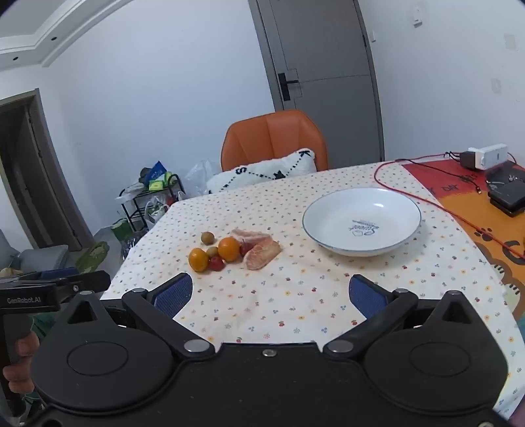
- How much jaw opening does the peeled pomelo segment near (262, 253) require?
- Close to 1.5 in.
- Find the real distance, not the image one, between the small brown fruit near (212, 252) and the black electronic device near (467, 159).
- Just about 28.0 in.
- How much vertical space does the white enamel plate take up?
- It's 1.4 in tall.
